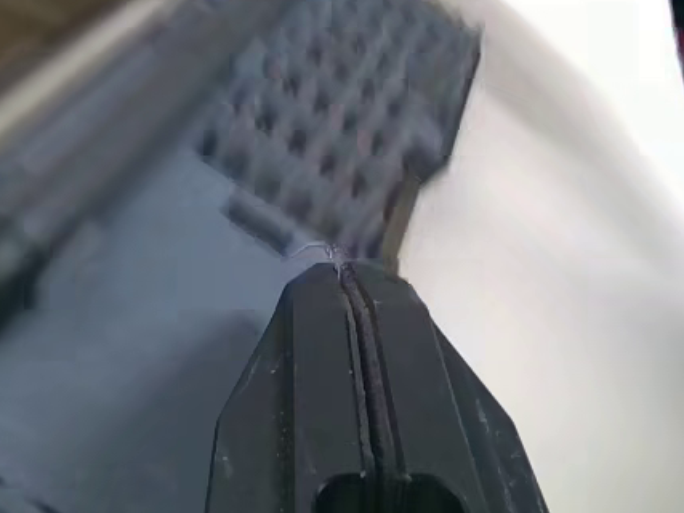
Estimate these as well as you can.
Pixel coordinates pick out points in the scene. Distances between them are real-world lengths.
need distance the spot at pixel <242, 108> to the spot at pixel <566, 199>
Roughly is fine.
approx 5 inches
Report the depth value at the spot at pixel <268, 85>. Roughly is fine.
6 inches.
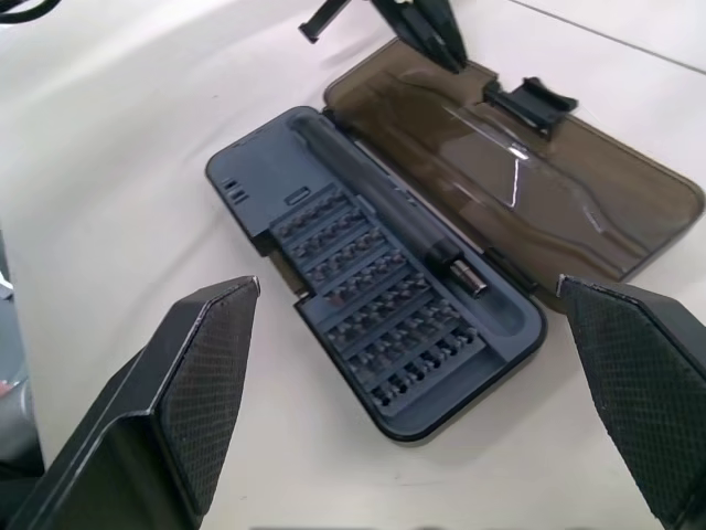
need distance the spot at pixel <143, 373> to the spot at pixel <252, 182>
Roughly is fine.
approx 8 inches
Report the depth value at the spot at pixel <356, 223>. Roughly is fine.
8 inches.
